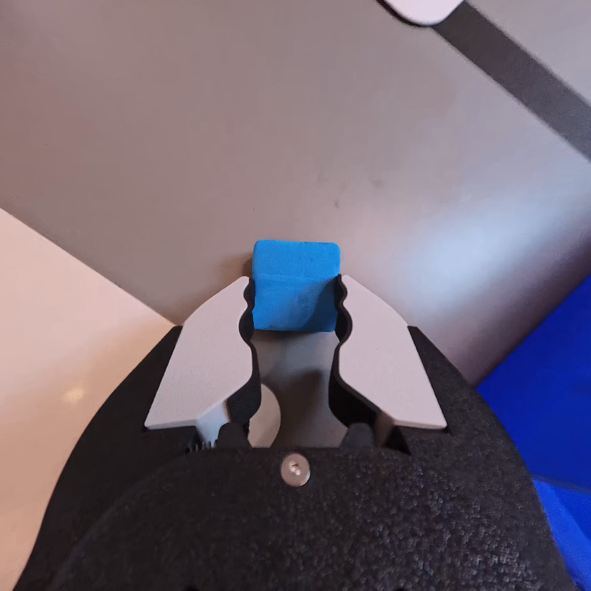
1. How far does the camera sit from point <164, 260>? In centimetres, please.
About 15.1 cm from the camera.
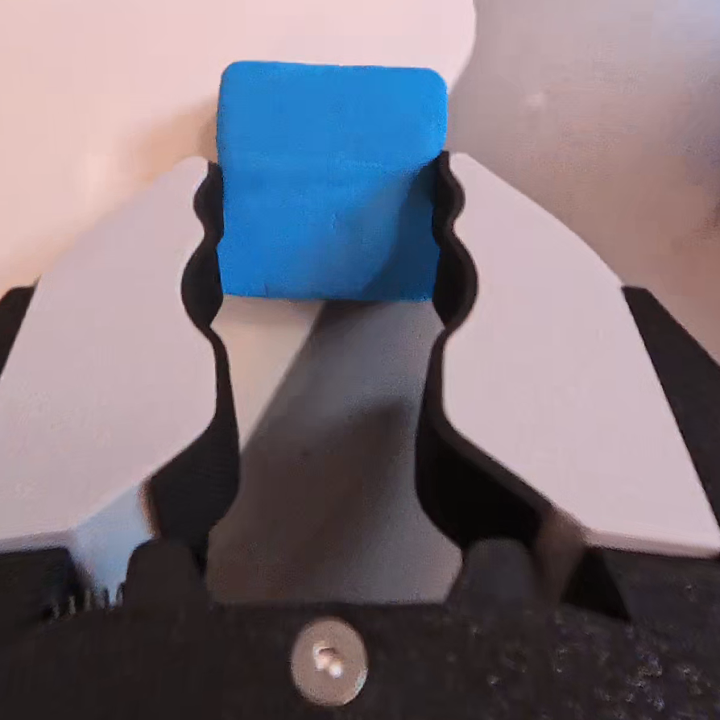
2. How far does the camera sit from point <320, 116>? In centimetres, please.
About 12.9 cm from the camera.
